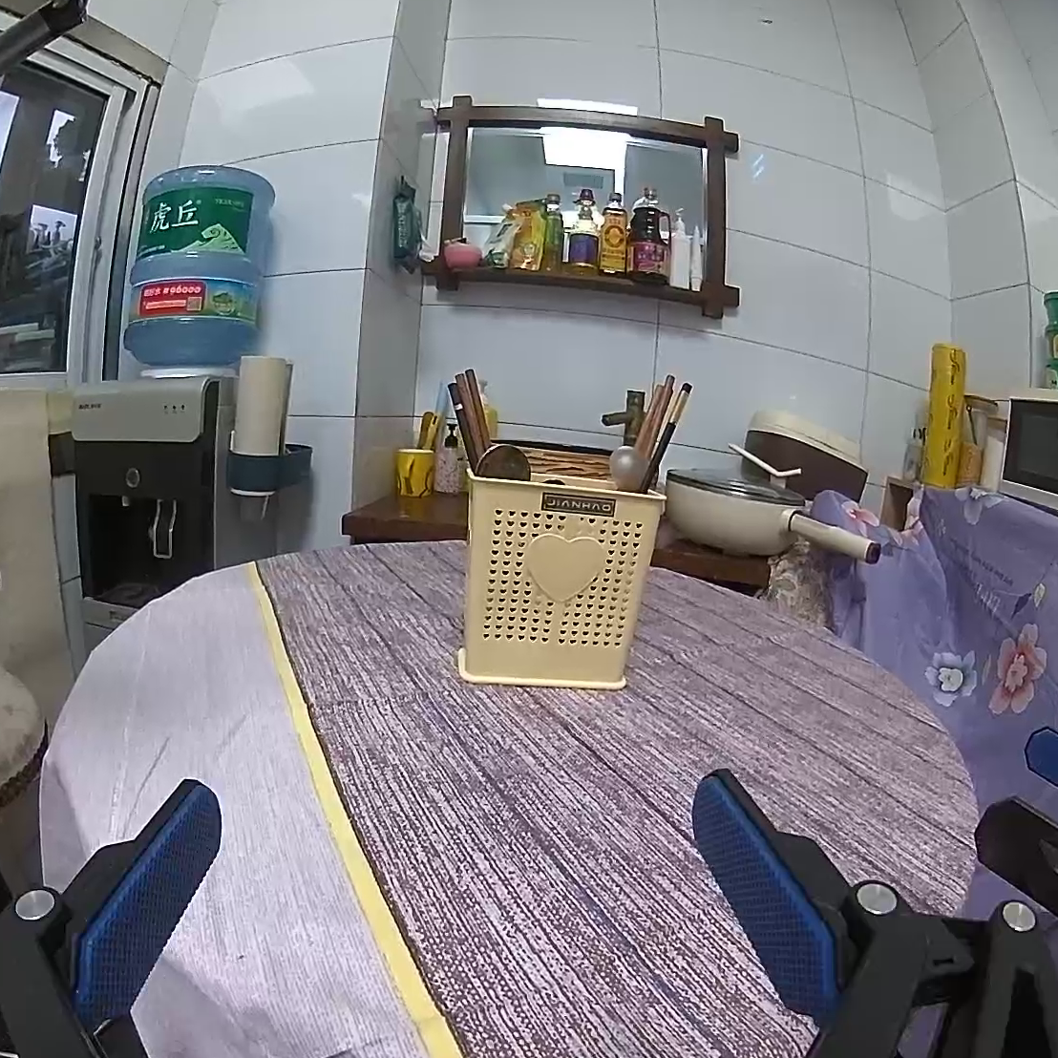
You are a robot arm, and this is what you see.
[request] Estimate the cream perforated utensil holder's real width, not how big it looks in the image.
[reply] 0.131 metres
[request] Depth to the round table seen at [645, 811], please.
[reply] 0.302 metres
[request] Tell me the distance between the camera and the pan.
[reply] 0.923 metres
